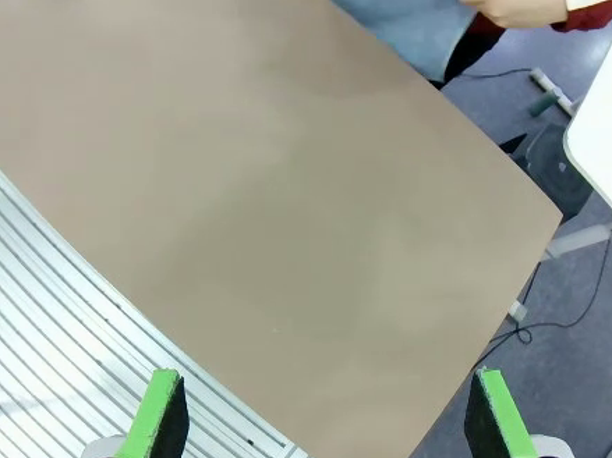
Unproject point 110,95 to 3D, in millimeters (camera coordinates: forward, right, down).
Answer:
(714, -297, -206)

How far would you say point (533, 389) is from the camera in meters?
1.70

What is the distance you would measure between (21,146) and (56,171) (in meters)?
0.07

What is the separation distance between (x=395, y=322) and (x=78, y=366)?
50.6cm

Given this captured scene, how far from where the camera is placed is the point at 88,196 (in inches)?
26.45

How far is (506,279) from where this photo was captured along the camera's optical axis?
2.578 ft

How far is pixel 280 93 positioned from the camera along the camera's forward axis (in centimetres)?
77.6

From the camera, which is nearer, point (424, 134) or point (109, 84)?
point (109, 84)

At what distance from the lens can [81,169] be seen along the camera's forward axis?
67.8 centimetres

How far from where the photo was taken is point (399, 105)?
2.692ft

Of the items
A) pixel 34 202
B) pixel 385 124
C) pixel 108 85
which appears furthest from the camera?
pixel 385 124

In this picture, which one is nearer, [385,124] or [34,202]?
[34,202]

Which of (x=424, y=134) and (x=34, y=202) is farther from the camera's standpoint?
(x=424, y=134)

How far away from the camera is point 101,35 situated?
2.411 ft

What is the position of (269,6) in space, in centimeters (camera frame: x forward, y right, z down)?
(81.4, -6.3, -38.5)

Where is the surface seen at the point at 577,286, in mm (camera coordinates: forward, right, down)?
(1849, 1109, 225)

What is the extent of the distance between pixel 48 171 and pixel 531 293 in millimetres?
1705

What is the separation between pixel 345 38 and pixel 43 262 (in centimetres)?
63.7

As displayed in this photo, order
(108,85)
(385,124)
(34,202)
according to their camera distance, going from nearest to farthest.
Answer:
(34,202) → (108,85) → (385,124)

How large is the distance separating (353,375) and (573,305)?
1519 millimetres

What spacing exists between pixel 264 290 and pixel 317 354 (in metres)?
0.12

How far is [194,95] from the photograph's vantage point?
0.74 metres

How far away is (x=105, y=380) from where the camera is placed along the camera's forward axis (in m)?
0.74
